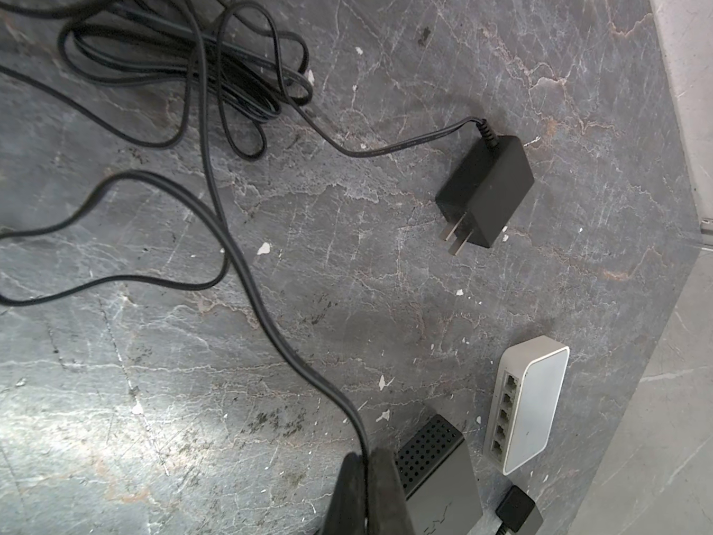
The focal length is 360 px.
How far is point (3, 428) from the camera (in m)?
0.120
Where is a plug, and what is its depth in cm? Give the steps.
Pixel: (486, 188)
Opposite edges: (452, 174), (512, 213)
Size in the image = sqrt((512 - 452)^2 + (213 - 174)^2) = 72 px
Real size: about 4.0 cm
Depth = focal length * real size / size in the image = 360 * 4.0 / 72 = 20.0 cm
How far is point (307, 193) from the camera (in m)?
0.160
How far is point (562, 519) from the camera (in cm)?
50.5
